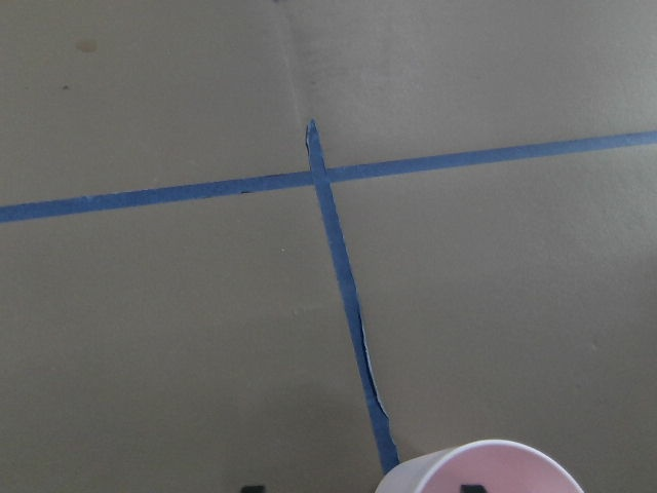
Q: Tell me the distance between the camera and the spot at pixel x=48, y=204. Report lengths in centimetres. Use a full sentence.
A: The spot at pixel x=48, y=204 is at a depth of 26.0 cm.
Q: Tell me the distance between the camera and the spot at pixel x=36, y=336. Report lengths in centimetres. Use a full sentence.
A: The spot at pixel x=36, y=336 is at a depth of 23.7 cm.
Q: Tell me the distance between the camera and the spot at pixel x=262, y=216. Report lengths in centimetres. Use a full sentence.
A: The spot at pixel x=262, y=216 is at a depth of 27.9 cm.
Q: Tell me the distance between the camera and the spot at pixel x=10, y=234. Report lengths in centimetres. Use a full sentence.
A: The spot at pixel x=10, y=234 is at a depth of 25.2 cm.
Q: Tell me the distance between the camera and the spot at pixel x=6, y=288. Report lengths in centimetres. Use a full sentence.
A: The spot at pixel x=6, y=288 is at a depth of 24.3 cm.
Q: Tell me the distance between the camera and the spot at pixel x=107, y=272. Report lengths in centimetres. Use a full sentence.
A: The spot at pixel x=107, y=272 is at a depth of 25.4 cm.
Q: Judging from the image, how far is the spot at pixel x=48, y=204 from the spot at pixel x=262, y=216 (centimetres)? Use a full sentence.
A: The straight-line distance between the spot at pixel x=48, y=204 and the spot at pixel x=262, y=216 is 11.6 cm.
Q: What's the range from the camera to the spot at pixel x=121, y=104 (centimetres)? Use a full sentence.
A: Along the camera's viewing axis, the spot at pixel x=121, y=104 is 28.9 cm out.
